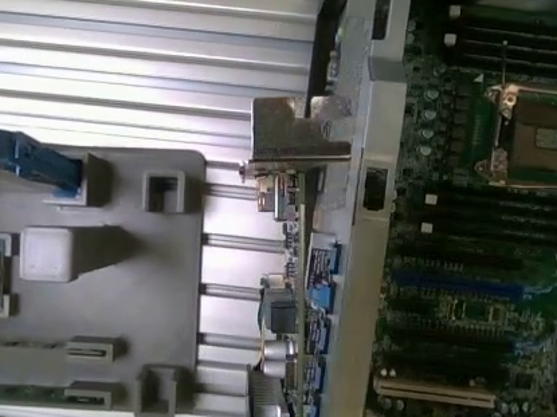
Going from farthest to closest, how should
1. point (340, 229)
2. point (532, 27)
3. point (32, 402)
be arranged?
point (532, 27)
point (32, 402)
point (340, 229)

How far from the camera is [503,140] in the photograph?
0.406m

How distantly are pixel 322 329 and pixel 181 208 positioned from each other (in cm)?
14.8

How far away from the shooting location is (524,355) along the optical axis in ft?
1.322

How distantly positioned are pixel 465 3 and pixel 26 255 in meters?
0.347

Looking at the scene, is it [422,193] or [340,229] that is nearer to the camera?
[340,229]

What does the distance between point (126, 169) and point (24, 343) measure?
15.7cm

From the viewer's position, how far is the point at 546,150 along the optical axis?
16.03 inches

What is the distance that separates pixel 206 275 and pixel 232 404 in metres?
0.105

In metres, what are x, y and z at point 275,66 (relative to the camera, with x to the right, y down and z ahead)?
(-0.003, -0.111, 0.424)

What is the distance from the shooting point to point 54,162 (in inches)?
12.73

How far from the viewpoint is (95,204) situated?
38.6 centimetres

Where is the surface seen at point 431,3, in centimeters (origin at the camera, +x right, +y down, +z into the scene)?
(11.0, -14.8, 40.1)

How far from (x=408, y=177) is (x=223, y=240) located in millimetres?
148

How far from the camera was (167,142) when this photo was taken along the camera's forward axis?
416 mm

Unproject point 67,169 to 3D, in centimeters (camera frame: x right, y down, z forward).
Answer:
(-14.2, -2.6, 34.6)

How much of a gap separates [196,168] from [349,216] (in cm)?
18.9

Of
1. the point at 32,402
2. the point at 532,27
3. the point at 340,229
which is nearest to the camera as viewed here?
the point at 340,229

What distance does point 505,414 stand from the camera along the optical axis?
0.395m

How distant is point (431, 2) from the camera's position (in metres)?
0.400

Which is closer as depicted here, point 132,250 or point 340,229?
point 340,229

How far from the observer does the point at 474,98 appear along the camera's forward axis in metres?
0.407

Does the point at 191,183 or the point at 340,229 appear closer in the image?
the point at 340,229
